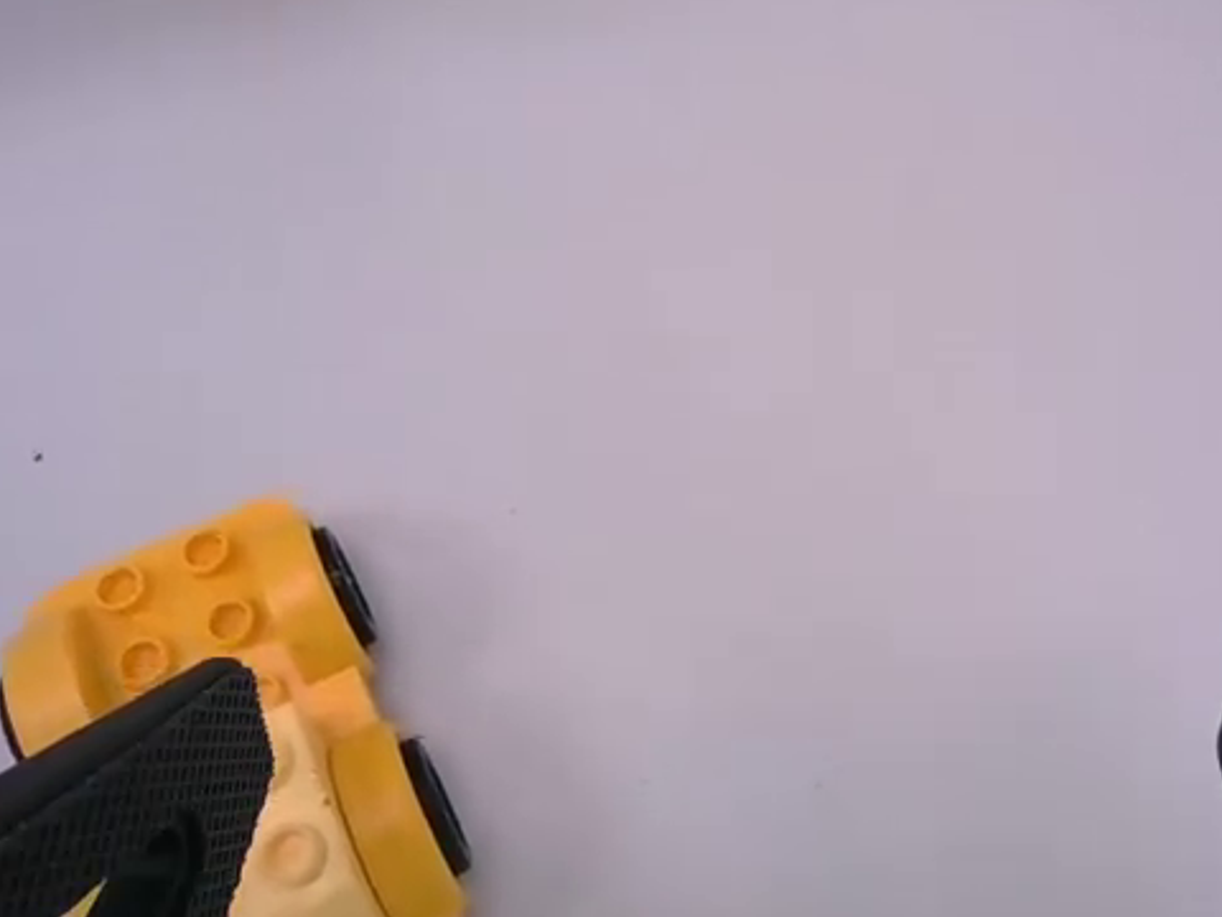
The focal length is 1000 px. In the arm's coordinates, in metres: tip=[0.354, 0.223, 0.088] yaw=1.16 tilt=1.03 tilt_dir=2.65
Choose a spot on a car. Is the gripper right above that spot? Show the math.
Car: at (192, 612)
Where the gripper would land: (661, 853)
Error right in the picture ~ -0.094 m
Error up in the picture ~ 0.039 m
Picture right, in the arm's axes = (cos(yaw), sin(yaw)) = (cos(1.16), sin(1.16)) = (0.399, 0.917)
Picture up, in the arm's axes = (-sin(yaw), cos(yaw)) = (-0.917, 0.399)
Move = error right * picture right + error up * picture up = -0.094 * (0.399, 0.917) + 0.039 * (-0.917, 0.399) = (-0.073, -0.071) m
New position = tip + move = (0.354, 0.223) + (-0.073, -0.071) = (0.281, 0.152) m
Distance to move = sqrt((-0.073)**2 + (-0.071)**2) = 0.102 m
Lined up (within 0.02 m)? 0.102 >= 0.02, so no
